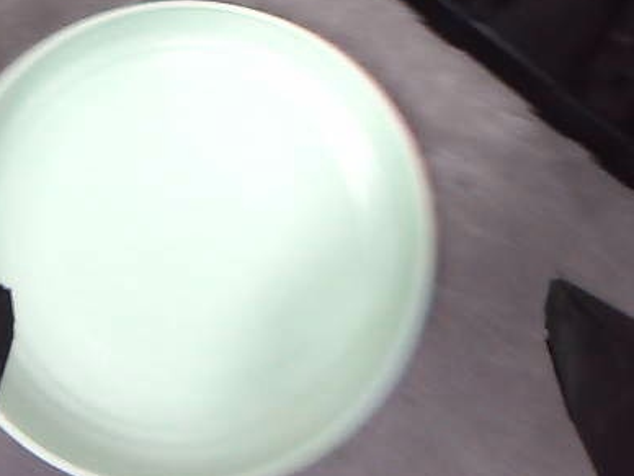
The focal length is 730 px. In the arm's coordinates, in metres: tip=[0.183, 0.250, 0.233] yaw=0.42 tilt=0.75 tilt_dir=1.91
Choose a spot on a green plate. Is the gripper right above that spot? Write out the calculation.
Green plate: at (178, 247)
Spot straight below the gripper: (239, 374)
Offset right in the picture ≈ -0.029 m
Offset up in the picture ≈ 0.052 m
Picture right, in the arm's axes = (cos(yaw), sin(yaw)) = (cos(0.42), sin(0.42)) = (0.913, 0.408)
Picture up, in the arm's axes = (-sin(yaw), cos(yaw)) = (-0.408, 0.913)
Move = offset right × picture right + offset up × picture up = -0.029 × (0.913, 0.408) + 0.052 × (-0.408, 0.913) = (-0.048, 0.036) m
Target = tip + move = (0.183, 0.250) + (-0.048, 0.036) = (0.135, 0.286) m
Length of the move = √((-0.048)² + 0.036²) = 0.060 m
Lined up (within 0.02 m)? 0.060 ≥ 0.02, so no
